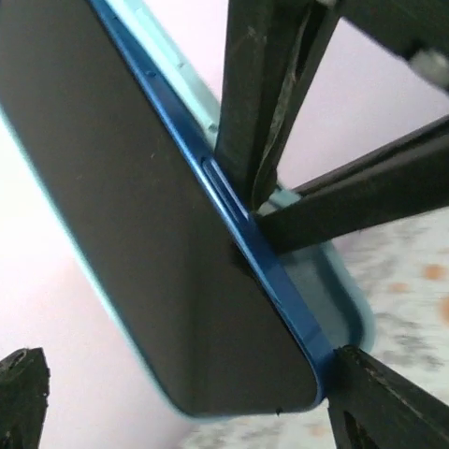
right shift needed to reach the raised phone at <134, 215>? Format: JSON
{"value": false}

Give me the depth of the raised phone at <134, 215>. (Unit: inches) Format: JSON
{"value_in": 4.6}

In the wrist camera, up or down from the end effector centerline, how far is the raised phone at <134, 215> (inches)? Format: JSON Count up as positive.
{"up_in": 0.9}

